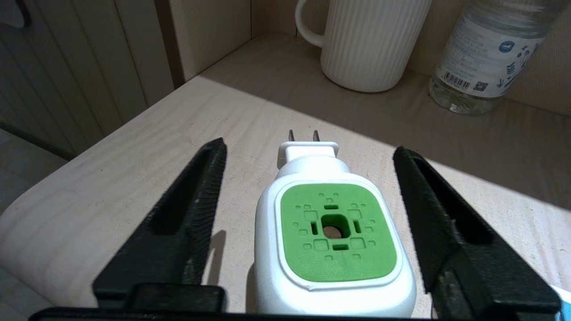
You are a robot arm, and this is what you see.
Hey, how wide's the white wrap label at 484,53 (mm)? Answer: About 65mm.
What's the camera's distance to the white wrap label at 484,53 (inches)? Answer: It's about 9.6in away.
